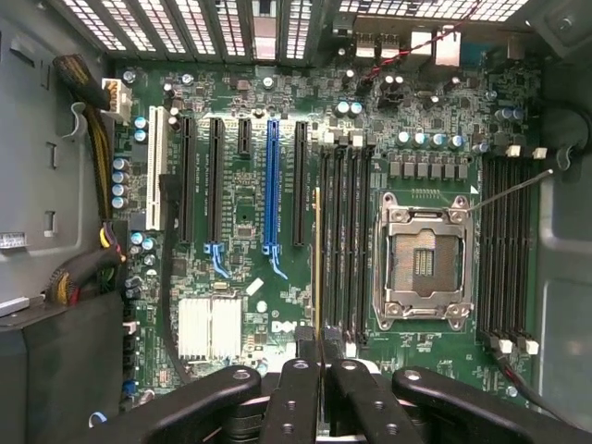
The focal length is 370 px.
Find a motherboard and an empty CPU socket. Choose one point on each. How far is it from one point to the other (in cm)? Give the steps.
Motherboard: pixel (240, 231), depth ~ 26.7 cm
Empty CPU socket: pixel (421, 265), depth ~ 27.4 cm
Offset across the image ~ 13.7 cm
Depth offset = 27.4 - 26.7 = 0.7 cm
Straight-line distance = sqrt(offset across the image**2 + depth offset**2) = sqrt(13.7**2 + 0.7**2) = 13.7 cm
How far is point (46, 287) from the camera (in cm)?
19.8
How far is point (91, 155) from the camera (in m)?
0.245
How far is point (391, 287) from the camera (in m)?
0.272
